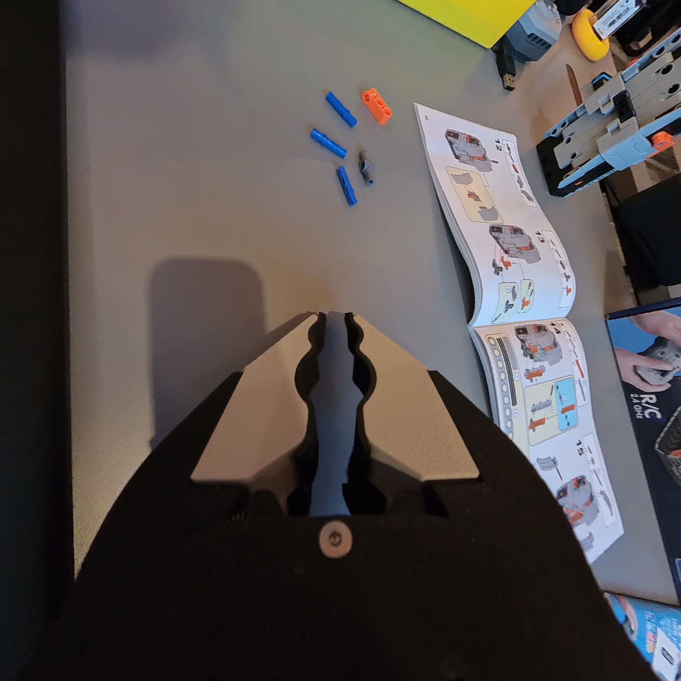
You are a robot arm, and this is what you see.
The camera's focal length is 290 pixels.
**Question:** From the camera's viewpoint, is the grey table at <184, 147> closer in than the dark box at <655, 387>?
**Answer:** Yes

**Question:** Depth reading at the open instruction booklet at <516, 276> in centimeters? Use a full sentence.
**Answer:** The open instruction booklet at <516, 276> appears at a camera distance of 21.0 cm.

**Question:** what is distance of the orange connector at <376, 106> to the camera
(Unit: centimeters) Use a full sentence.
**Answer:** Seen from the camera, the orange connector at <376, 106> lies at a depth of 19.6 cm.

**Question:** How far is the yellow wheel at <589, 37> from where the picture was taken in centimeters? Use a full sentence.
**Answer:** The camera is separated from the yellow wheel at <589, 37> by 39.0 cm.

